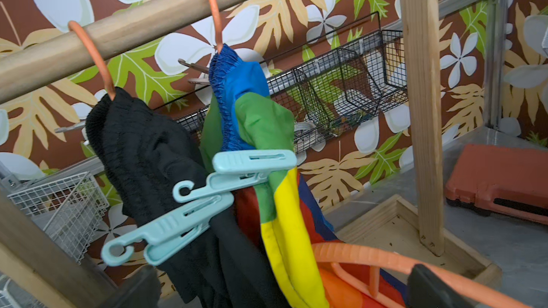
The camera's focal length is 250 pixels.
shift to point the jaws at the wooden rail at pixel (156, 15) (cm; use signs: + is right and down):
(-11, -8)
the wooden rail at pixel (156, 15) along-axis distance ahead of gripper (cm):
18
